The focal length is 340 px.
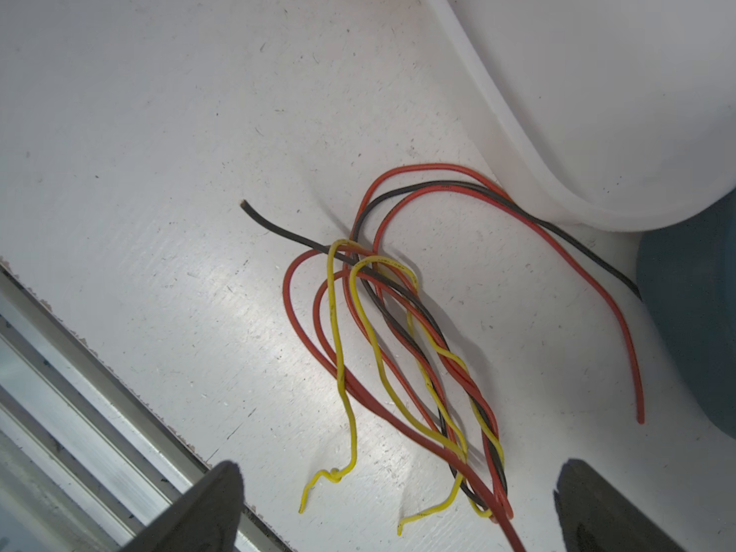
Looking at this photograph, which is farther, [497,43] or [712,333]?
[497,43]

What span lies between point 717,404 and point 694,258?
0.219 feet

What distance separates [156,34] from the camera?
209 millimetres

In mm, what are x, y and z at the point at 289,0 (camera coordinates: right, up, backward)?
(-45, 153, -206)

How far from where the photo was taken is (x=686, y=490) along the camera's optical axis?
6.67 inches

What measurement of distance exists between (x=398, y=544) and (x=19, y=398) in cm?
23.8

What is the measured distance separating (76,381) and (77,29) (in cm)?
19.5

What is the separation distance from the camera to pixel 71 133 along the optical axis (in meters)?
0.209

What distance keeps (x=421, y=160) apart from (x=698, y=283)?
0.461 feet

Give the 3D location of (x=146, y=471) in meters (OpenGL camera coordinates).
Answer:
(-0.132, -0.110, -0.202)

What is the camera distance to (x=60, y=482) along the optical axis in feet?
0.679

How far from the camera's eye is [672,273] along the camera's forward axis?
0.149m

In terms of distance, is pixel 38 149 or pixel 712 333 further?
pixel 38 149

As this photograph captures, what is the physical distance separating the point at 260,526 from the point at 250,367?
8.8 cm

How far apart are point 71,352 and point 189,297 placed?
7.7 cm

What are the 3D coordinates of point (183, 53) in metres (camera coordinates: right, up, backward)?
(-0.108, 0.123, -0.208)

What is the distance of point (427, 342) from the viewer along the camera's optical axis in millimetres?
186

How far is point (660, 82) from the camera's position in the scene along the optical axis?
186 millimetres

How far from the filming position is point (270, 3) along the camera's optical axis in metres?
0.207

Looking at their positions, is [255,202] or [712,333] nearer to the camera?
[712,333]

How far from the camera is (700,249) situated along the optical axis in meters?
0.132
